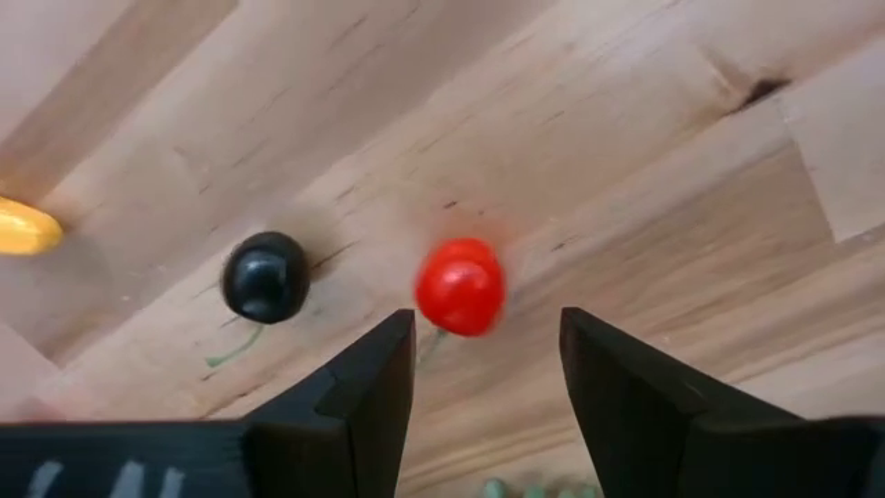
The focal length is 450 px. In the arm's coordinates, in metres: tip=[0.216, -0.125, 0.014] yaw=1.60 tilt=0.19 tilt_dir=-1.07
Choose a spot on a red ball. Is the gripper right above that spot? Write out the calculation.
Red ball: at (461, 288)
Spot straight below the gripper: (497, 302)
Error right in the image ≈ -0.010 m
Error up in the image ≈ 0.005 m
Image right, in the arm's axes = (cos(yaw), sin(yaw)) = (cos(1.60), sin(1.60)) = (-0.029, 1.000)
Image up, in the arm's axes = (-sin(yaw), cos(yaw)) = (-1.000, -0.029)
Move = error right · image right + error up · image up = -0.010 · (-0.029, 1.000) + 0.005 · (-1.000, -0.029) = (-0.005, -0.010) m
Target = tip + move = (0.216, -0.125) + (-0.005, -0.010) = (0.211, -0.135) m
Distance to move = √((-0.005)² + (-0.010)²) = 0.011 m
Lined up (within 0.02 m)? 0.011 < 0.02, so yes
